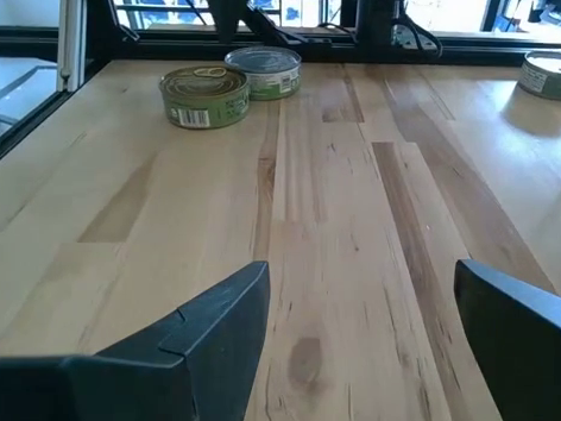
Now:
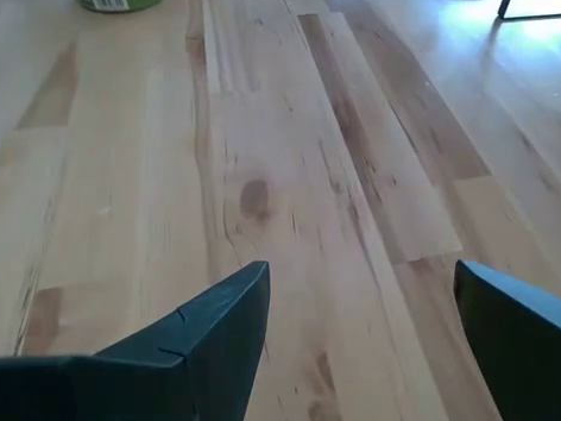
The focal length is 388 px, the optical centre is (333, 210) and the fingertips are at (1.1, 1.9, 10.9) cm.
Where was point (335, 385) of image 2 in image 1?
out of view
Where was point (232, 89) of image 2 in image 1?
[296, 219]
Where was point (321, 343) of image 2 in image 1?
out of view
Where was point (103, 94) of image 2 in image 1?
[168, 212]
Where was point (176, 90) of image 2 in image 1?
[239, 215]
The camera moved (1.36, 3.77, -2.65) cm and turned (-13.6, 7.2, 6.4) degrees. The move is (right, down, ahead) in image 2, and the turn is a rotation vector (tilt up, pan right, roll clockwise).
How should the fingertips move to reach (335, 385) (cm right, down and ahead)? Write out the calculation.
In image 1: out of view, so can't triangulate
Depth by eye: about 16.8 cm
Right of the camera = (x - centre x) * depth / focal length = (335 - 333) * 16.8 / 388 = 0.1 cm
Down from the camera = (y - centre y) * depth / focal length = (385 - 210) * 16.8 / 388 = 7.6 cm
From the fingertips = (right, down, depth) - fingertips = (0.1, 7.6, 16.8) - (1.1, 1.9, 10.9) = (-1.0, 5.7, 5.9) cm
Is that point where the fingertips would close? no
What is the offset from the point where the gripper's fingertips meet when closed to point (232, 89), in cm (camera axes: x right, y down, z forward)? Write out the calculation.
In image 1: (296, 219)
Lens distortion: small
With the camera's turn undone = (296, 219) rotated by (13.6, -7.2, -6.4) degrees = (240, 132)
Shift in y = 132 - 89 = 43 px
Pixels from centre = 132 - 210 = -78 px
Depth = (focal length * move down - pixels from centre * move ahead) / shift = (388 * 3.77 - (-78) * (-2.65)) / 43 = (1462.76 - 206.7) / 43 = 1256.06 / 43 = 29.2 cm
Right of the camera = (x - centre x) * depth / focal length = (232 - 333) * 29.2 / 388 = -7.6 cm
Down from the camera = (y - centre y) * depth / focal length = (89 - 210) * 29.2 / 388 = -9.1 cm
From the fingertips = (right, down, depth) - fingertips = (-7.6, -9.1, 29.2) - (1.1, 1.9, 10.9) = (-8.7, -11.0, 18.3) cm
Is that point where the fingertips would close? no
